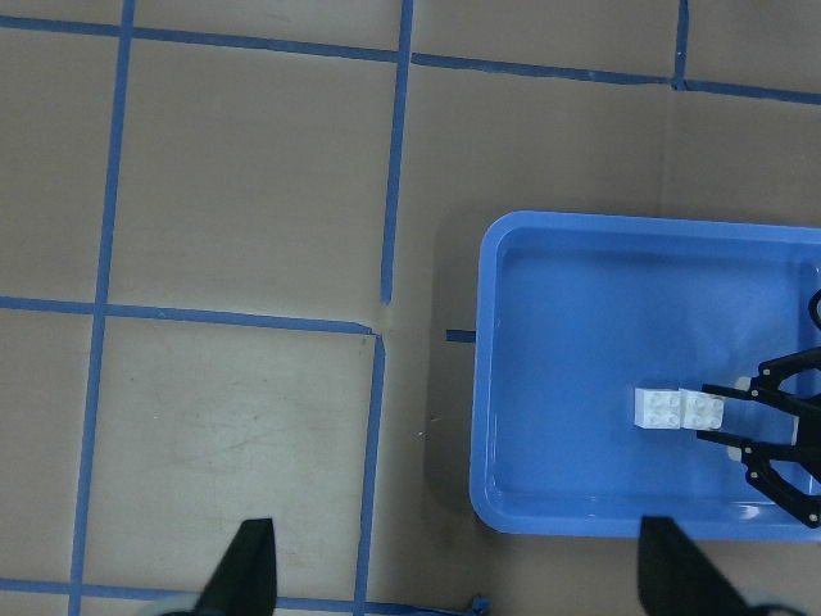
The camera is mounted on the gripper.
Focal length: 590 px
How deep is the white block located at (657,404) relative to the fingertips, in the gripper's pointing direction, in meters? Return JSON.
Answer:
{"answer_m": 0.343}
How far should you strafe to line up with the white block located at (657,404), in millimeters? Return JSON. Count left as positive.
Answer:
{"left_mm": -192}
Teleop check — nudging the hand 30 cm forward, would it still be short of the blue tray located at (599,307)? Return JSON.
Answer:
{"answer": true}
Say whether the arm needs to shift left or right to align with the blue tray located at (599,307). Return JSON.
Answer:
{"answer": "right"}
